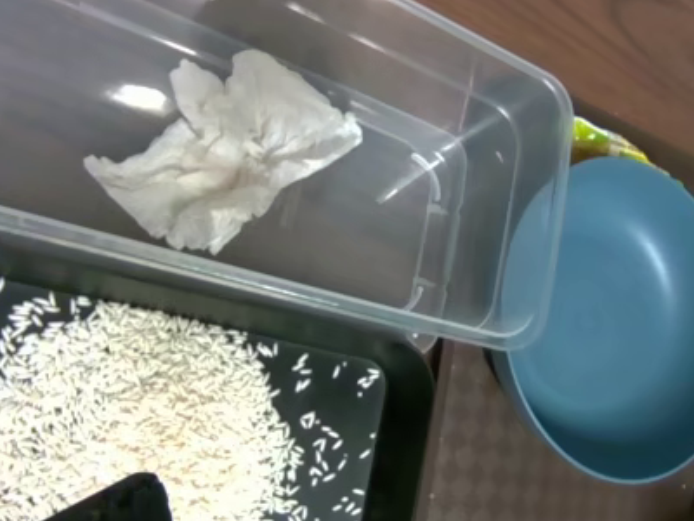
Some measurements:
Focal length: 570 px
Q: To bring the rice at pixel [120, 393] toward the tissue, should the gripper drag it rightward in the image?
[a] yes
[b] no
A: a
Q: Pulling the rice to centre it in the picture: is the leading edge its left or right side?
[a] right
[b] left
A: a
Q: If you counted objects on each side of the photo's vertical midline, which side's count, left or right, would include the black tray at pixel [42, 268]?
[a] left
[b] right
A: a
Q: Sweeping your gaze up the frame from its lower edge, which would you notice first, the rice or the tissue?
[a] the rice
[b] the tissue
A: a
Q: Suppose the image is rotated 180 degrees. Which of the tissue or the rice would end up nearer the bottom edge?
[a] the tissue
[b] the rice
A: a
